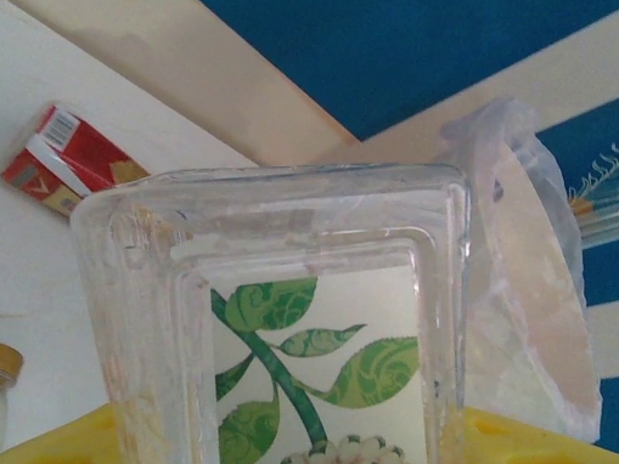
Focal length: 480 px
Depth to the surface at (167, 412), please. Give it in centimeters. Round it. 6 cm.
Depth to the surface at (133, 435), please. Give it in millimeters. 64 mm.
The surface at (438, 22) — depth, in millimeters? 470 mm.
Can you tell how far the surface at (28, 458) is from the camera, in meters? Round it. 0.07 m.
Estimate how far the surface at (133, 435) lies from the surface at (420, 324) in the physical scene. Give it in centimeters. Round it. 4 cm.
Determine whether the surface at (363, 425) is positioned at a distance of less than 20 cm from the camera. Yes.
